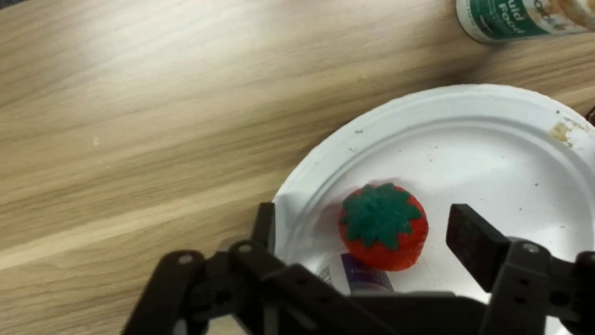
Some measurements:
The white plate at [502, 186] lies at a distance from the green-labelled bottle at [506, 20] of about 10 centimetres.
The width across the green-capped red fruit works out to 4 centimetres.
The camera sees the green-capped red fruit at a depth of 16 centimetres.
